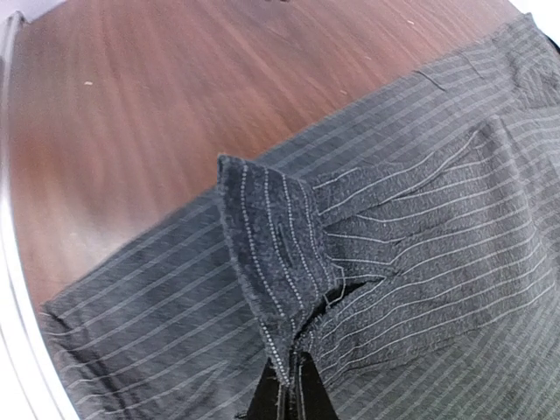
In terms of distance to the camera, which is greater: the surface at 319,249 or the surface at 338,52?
the surface at 338,52
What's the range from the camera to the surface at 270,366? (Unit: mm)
81 millimetres
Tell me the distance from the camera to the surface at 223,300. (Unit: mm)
159 millimetres
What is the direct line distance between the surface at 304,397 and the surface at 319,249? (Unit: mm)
102 millimetres
